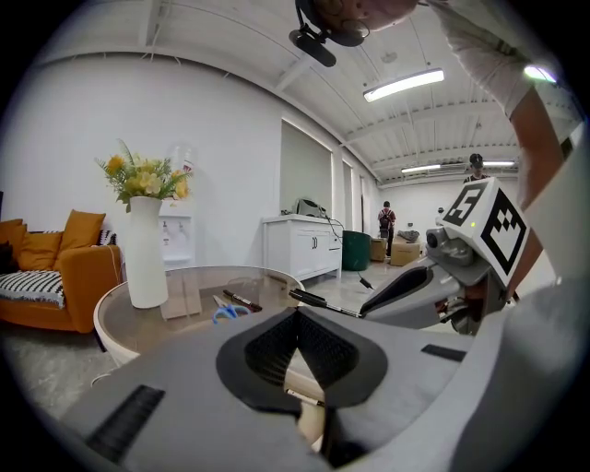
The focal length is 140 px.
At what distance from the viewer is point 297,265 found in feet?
4.412

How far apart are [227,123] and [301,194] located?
1456mm

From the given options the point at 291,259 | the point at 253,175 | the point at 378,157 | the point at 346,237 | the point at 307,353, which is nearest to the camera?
the point at 307,353

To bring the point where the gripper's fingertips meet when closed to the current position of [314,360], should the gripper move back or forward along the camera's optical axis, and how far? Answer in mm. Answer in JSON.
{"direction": "back", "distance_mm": 34}

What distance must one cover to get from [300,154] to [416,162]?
3.624m

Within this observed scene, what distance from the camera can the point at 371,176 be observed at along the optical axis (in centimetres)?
430.8

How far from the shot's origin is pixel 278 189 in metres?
1.788

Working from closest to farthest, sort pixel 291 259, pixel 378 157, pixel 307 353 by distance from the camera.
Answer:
pixel 307 353, pixel 291 259, pixel 378 157

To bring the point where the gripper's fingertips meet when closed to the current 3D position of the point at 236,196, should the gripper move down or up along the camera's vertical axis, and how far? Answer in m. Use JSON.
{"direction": "up", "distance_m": 0.485}

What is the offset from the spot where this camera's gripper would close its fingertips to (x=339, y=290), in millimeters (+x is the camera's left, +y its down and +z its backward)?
(-490, 557, -1365)

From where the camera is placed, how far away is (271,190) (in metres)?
1.707

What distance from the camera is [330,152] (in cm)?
285.8

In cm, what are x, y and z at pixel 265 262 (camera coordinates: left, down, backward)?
(35.7, 29.8, -159.6)

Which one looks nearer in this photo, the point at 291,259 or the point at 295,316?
the point at 295,316

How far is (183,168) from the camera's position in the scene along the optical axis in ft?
2.730

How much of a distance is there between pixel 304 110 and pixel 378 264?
3363mm

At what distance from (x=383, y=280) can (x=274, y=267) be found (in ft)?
4.906

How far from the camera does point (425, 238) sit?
3.710 metres

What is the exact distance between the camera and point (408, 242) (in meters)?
2.473

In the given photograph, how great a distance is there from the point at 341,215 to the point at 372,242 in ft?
3.132

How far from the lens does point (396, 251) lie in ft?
8.390

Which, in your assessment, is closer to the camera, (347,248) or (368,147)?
(347,248)

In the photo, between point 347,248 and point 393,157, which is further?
point 393,157

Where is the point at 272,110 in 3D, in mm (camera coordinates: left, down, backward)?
(349, -1919, -1659)

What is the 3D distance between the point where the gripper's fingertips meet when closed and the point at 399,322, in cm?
9.1

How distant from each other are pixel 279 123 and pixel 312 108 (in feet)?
2.860

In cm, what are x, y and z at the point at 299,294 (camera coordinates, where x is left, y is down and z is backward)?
(-0.4, 7.1, -16.3)
